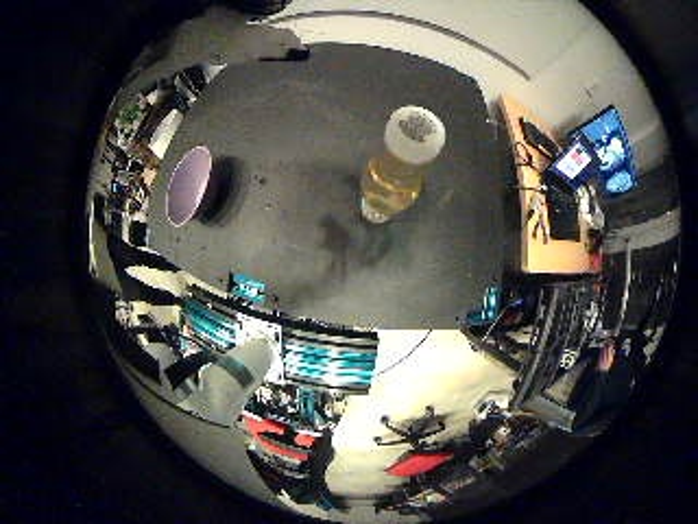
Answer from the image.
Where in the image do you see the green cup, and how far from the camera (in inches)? No green cup in view.
Give me the range from the camera to point x=363, y=145. Answer in inches. 13.8
